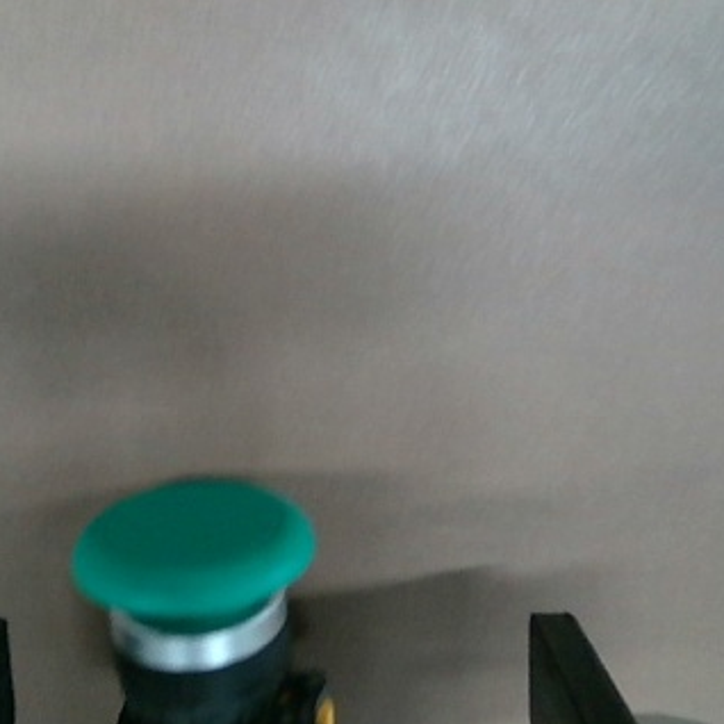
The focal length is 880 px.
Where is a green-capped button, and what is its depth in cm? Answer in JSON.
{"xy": [190, 556], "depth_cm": 13.7}
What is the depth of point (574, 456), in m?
0.162
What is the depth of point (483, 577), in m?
0.165
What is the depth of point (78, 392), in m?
0.156
